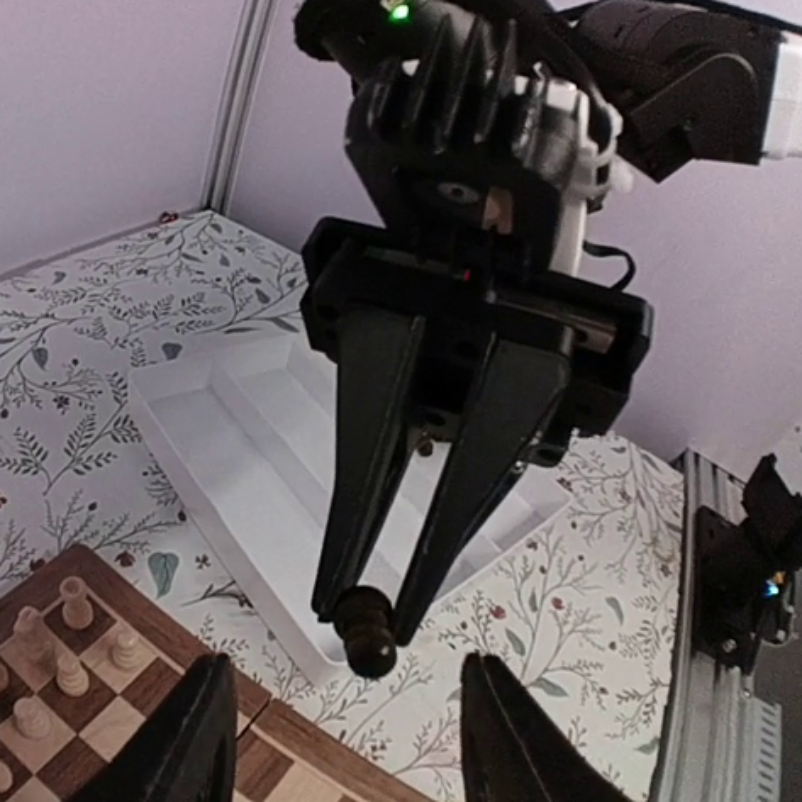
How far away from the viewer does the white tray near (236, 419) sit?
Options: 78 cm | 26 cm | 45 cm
45 cm
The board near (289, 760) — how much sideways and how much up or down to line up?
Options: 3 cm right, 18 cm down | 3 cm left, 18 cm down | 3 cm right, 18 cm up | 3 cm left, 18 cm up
3 cm left, 18 cm down
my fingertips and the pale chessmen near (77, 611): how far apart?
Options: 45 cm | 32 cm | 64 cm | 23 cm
23 cm
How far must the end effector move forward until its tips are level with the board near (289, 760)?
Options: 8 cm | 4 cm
8 cm
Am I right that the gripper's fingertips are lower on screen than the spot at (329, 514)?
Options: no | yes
yes
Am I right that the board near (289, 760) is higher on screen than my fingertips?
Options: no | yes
no
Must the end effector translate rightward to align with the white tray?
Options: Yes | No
No
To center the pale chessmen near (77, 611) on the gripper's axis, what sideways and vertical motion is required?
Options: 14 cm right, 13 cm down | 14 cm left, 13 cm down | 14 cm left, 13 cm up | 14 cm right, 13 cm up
14 cm left, 13 cm down
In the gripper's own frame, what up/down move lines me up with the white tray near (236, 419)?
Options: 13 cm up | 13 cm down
13 cm down
